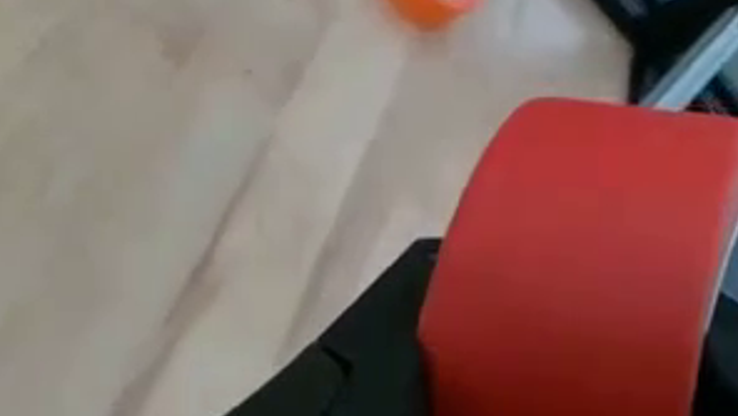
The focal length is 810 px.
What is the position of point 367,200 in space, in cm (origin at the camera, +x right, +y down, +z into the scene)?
(0.0, -0.4, 39.0)

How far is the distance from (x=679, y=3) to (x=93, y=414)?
52.0cm

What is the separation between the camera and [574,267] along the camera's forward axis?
0.071m

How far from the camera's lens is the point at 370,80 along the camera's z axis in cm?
41.4

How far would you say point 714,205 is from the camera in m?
0.072

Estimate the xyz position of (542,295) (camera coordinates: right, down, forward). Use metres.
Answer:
(0.015, 0.008, 0.071)

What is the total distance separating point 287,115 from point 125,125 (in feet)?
0.258

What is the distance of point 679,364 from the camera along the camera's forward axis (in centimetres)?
6.7

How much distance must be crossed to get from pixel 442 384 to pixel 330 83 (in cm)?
33.1

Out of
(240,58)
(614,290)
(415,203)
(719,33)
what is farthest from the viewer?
(719,33)

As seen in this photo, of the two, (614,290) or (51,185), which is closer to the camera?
(614,290)

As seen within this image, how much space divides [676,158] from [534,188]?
0.048ft

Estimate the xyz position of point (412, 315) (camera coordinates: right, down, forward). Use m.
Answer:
(0.005, 0.011, 0.083)

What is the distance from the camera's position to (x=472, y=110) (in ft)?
1.528

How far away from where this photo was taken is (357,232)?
0.379 meters

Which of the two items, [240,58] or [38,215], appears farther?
[240,58]

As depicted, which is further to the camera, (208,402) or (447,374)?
(208,402)

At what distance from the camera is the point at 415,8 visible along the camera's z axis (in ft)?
1.448

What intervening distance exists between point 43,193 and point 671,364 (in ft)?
0.852

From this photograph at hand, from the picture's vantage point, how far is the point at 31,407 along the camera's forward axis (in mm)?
268

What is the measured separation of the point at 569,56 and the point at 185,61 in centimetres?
31.5

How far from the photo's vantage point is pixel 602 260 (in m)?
0.070

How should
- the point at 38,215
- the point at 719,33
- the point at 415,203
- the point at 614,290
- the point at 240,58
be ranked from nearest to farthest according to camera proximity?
1. the point at 614,290
2. the point at 38,215
3. the point at 240,58
4. the point at 415,203
5. the point at 719,33
